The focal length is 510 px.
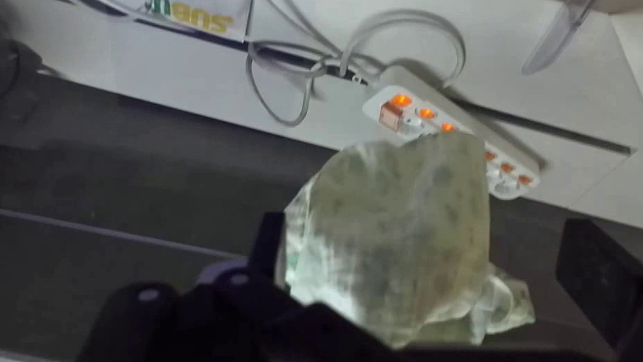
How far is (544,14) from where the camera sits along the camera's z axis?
588 mm

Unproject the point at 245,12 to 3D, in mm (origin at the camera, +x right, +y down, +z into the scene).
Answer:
(-97, -215, 646)

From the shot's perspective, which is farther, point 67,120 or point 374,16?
point 67,120

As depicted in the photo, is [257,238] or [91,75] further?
[91,75]

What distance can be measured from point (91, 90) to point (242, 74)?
257 mm

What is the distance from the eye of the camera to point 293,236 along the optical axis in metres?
0.284

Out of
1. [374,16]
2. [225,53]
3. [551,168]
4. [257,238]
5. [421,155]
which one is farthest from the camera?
[551,168]

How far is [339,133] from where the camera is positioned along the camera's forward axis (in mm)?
798

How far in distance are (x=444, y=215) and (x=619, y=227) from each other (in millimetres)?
760

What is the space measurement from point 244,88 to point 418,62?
0.846 ft

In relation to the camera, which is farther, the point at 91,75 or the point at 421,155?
the point at 91,75

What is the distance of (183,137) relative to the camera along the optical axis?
797mm

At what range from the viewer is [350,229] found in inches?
10.50

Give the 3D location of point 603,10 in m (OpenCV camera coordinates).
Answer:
(0.328, -0.198, 0.584)

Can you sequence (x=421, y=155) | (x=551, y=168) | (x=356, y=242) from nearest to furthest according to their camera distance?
(x=356, y=242), (x=421, y=155), (x=551, y=168)

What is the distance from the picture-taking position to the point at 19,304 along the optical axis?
62.4 cm

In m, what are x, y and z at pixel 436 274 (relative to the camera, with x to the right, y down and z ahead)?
(0.058, 0.047, 0.254)

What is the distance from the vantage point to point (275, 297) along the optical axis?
0.356ft

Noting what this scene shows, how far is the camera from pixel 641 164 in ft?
2.476

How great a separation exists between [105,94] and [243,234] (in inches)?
12.62

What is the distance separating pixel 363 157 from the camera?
297mm

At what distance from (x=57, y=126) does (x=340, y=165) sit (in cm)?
62.2

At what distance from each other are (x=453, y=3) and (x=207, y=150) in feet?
1.383
